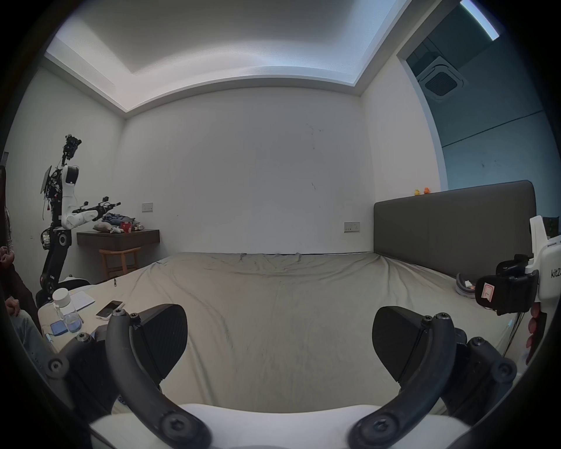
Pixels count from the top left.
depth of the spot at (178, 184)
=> 1472 millimeters
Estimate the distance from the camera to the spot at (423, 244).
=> 843 millimeters
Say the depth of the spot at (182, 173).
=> 1470 millimeters
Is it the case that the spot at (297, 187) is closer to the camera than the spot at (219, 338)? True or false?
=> false
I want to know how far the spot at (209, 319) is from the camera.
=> 471 millimeters
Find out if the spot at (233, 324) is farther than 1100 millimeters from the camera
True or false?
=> false
